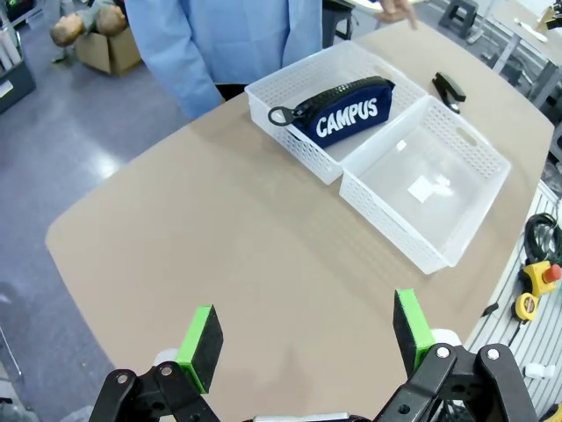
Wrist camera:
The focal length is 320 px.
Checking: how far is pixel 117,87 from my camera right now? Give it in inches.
73.2 in

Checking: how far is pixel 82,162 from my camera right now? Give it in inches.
61.5 in

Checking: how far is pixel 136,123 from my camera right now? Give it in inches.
67.4 in

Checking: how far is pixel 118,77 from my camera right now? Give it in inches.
75.2 in

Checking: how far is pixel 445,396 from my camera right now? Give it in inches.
3.6 in

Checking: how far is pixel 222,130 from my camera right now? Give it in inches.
21.7 in

